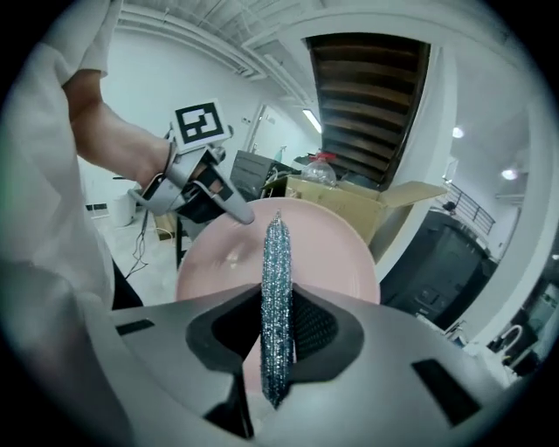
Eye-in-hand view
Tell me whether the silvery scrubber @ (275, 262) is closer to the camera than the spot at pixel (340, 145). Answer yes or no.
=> Yes
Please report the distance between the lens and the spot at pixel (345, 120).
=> 158 centimetres
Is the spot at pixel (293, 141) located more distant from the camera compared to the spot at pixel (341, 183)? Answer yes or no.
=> Yes
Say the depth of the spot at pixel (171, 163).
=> 12 centimetres
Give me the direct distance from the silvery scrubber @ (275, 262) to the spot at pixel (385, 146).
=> 237 centimetres
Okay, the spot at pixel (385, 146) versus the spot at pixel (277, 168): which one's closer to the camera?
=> The spot at pixel (277, 168)
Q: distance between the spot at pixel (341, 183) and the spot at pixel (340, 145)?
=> 164 centimetres
